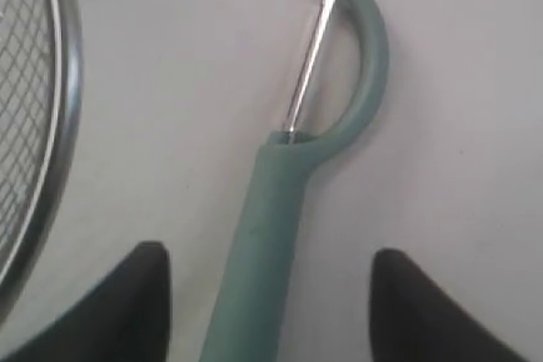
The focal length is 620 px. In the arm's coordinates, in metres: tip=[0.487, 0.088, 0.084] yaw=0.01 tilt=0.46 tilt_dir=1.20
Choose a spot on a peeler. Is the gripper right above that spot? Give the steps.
Peeler: pixel (264, 261)
Where the gripper would land: (228, 256)
Offset right in the picture ≈ 0.009 m
Offset up in the picture ≈ -0.001 m
Picture right, in the arm's axes = (cos(yaw), sin(yaw)) = (cos(0.01), sin(0.01)) = (1.000, 0.010)
Picture up, in the arm's axes = (-sin(yaw), cos(yaw)) = (-0.010, 1.000)
Move = offset right × picture right + offset up × picture up = 0.009 × (1.000, 0.010) + (-0.001) × (-0.010, 1.000) = (0.009, -0.001) m
Goal = tip + move = (0.487, 0.088) + (0.009, -0.001) = (0.496, 0.087) m
Length of the move = √(0.009² + (-0.001)²) = 0.009 m
Lined up (within 0.02 m)? 0.009 < 0.02, so yes
